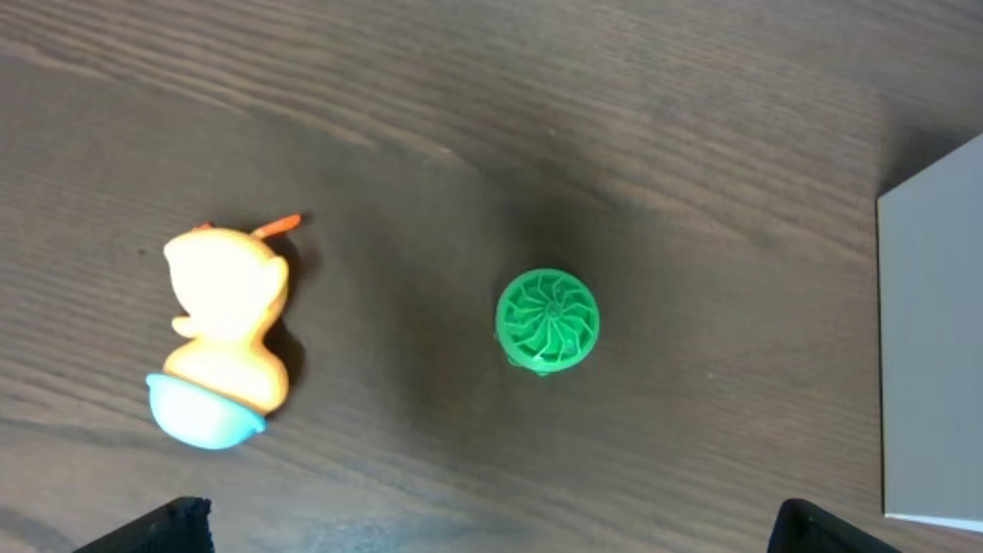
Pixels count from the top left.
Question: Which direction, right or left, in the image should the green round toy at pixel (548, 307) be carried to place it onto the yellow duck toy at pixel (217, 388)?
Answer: left

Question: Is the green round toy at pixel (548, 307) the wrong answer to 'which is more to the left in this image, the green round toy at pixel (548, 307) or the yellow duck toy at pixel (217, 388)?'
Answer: yes

